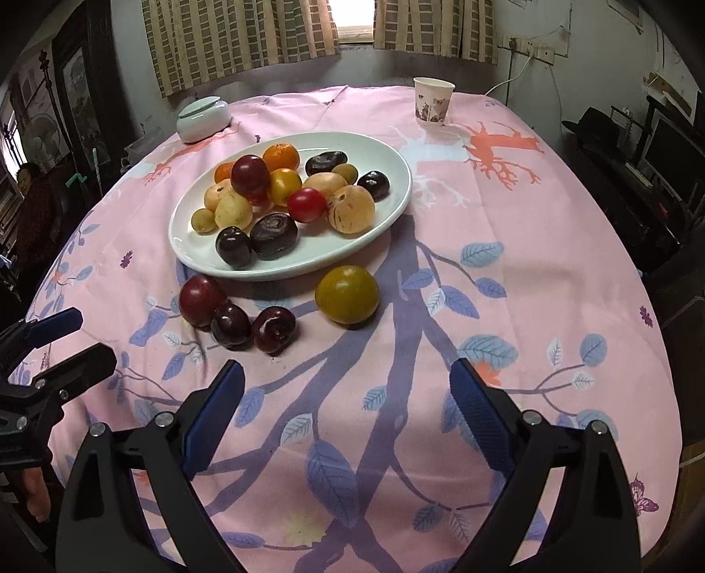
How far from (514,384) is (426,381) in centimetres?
6.1

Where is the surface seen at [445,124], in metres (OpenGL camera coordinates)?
(0.169, 0.289, -0.394)

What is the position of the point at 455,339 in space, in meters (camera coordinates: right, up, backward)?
(0.072, -0.035, -0.172)

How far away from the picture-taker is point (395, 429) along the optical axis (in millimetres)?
143

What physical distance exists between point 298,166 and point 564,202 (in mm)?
338

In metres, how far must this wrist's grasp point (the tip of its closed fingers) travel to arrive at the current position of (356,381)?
0.041

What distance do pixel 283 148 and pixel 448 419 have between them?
0.311 m

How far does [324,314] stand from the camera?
0.182 meters

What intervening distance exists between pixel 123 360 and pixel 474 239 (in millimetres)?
338

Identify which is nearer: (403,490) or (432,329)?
(403,490)

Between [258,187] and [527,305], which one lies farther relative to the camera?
[258,187]

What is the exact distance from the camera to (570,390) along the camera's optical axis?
13.1 cm

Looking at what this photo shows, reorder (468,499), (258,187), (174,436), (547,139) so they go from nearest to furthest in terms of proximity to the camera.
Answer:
(174,436) < (468,499) < (258,187) < (547,139)

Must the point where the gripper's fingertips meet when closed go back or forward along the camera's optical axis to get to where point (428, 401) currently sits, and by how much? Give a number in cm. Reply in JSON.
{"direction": "forward", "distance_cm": 2.1}

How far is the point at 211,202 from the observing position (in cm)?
25.1

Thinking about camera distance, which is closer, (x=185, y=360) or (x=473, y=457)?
(x=473, y=457)

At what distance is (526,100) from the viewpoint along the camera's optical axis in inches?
30.50

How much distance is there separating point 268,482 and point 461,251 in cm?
22.2

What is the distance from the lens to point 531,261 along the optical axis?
0.646 ft

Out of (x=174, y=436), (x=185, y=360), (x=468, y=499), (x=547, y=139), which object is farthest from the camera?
(x=547, y=139)

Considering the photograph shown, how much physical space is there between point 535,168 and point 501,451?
0.383 metres

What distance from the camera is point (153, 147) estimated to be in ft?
2.792

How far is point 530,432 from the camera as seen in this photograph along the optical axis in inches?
2.32

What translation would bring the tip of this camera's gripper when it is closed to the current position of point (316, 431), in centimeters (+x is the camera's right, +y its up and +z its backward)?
(-2.1, -5.0, -1.7)

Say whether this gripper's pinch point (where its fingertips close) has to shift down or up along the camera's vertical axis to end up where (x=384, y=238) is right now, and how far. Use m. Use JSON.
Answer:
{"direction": "up", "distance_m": 0.080}

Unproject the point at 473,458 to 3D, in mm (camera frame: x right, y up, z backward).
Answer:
(73, -100, -124)

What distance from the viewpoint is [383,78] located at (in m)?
0.886
